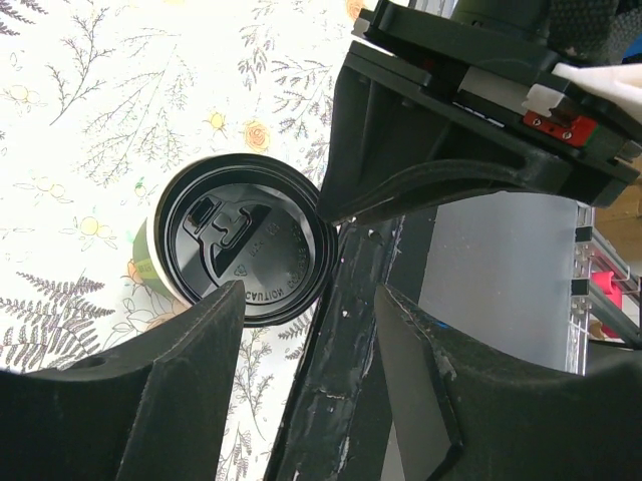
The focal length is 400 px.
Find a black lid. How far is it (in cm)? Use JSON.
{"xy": [239, 219], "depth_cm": 21.0}
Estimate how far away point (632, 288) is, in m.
0.817
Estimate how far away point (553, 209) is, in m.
0.690
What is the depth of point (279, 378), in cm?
33.5
